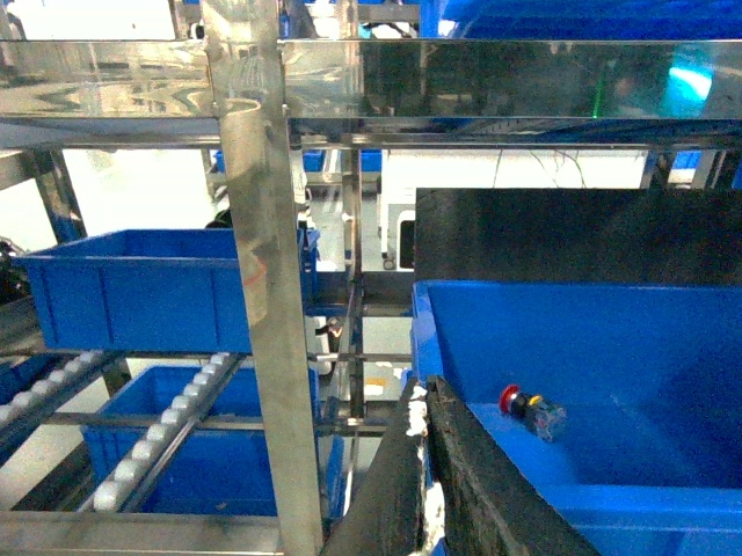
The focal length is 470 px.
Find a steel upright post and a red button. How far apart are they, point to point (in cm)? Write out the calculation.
Steel upright post: at (271, 348), depth: about 30.0 cm
Red button: at (531, 409), depth: about 54.0 cm
Offset in the image plane: about 26.0 cm
Depth offset = 54.0 - 30.0 = 24.0 cm
Straight-line distance = sqrt(offset in the image plane^2 + depth offset^2) = sqrt(26.0^2 + 24.0^2) = 35.4 cm
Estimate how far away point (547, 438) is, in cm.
53.3
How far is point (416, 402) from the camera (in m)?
0.087
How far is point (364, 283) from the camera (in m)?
1.147
